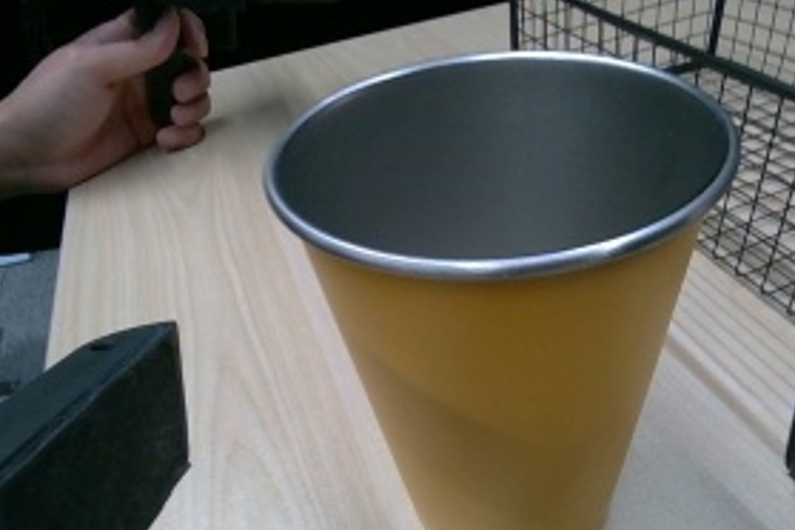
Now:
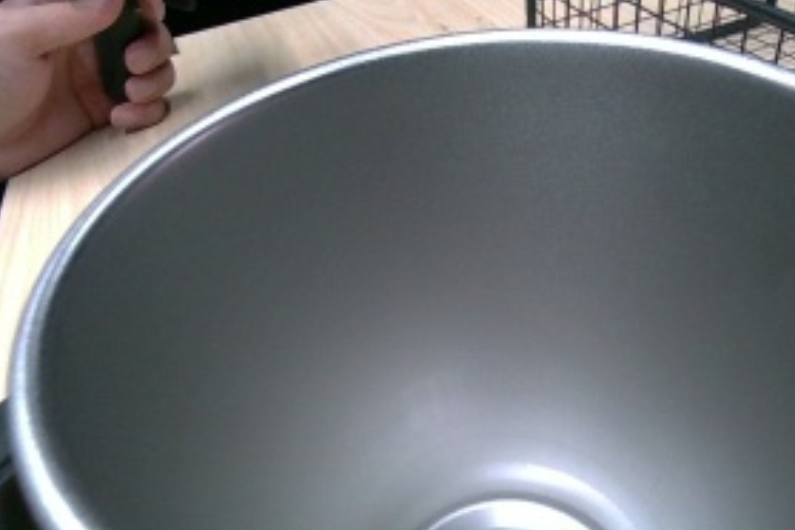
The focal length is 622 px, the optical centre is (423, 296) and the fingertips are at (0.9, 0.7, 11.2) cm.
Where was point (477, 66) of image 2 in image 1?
[484, 67]
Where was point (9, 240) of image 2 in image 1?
[78, 235]
